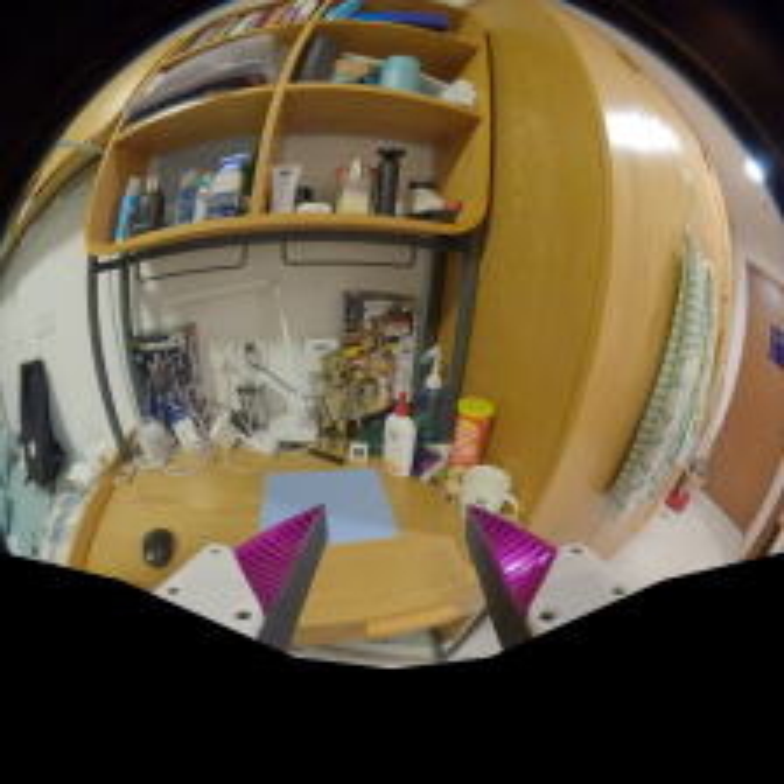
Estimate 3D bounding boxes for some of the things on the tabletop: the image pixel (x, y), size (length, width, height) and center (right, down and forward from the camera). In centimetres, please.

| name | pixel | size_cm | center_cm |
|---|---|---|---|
| white mug | [488, 488] | [11.6, 8.4, 9.6] | [19.1, 21.5, 56.6] |

